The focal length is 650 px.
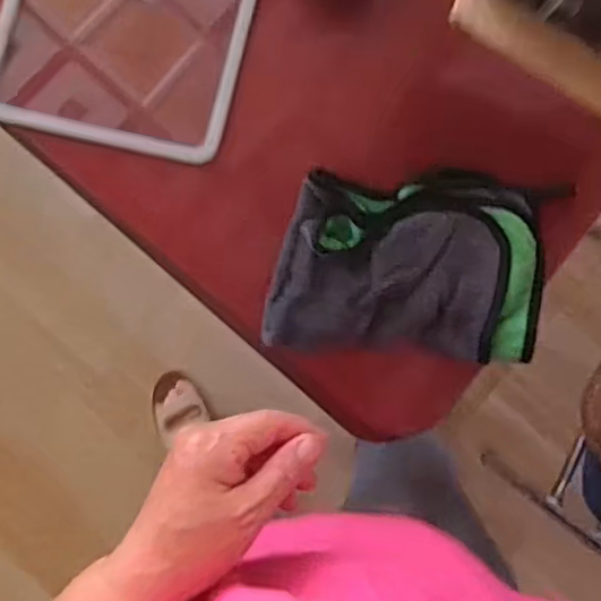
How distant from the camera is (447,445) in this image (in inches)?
52.23

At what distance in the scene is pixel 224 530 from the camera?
1.112 ft

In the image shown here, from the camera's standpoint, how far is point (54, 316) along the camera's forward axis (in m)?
1.36

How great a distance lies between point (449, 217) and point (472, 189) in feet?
0.10

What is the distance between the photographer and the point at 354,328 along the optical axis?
489 mm

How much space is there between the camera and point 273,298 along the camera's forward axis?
50.7 cm

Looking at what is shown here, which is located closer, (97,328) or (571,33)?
(571,33)

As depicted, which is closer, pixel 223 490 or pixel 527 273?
pixel 223 490

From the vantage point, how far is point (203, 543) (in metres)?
0.34

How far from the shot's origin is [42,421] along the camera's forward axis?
1.37m

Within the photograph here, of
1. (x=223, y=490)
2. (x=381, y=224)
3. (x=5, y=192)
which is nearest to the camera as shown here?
(x=223, y=490)

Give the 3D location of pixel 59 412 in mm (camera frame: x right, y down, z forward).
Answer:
(-480, 219, 1367)

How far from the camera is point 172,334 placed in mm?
1309

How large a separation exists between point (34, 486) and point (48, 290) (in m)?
0.39

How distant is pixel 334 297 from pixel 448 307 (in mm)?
88

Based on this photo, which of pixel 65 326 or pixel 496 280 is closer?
pixel 496 280

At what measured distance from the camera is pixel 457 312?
0.49 meters

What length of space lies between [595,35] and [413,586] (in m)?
0.33

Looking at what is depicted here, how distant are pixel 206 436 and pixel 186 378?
3.135ft

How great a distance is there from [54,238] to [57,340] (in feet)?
0.68

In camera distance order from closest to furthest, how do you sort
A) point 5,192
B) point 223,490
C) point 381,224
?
point 223,490 → point 381,224 → point 5,192

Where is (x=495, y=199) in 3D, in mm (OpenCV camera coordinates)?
(154, -80, 501)

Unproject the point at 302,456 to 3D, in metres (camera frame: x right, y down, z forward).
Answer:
(0.002, 0.084, 0.367)
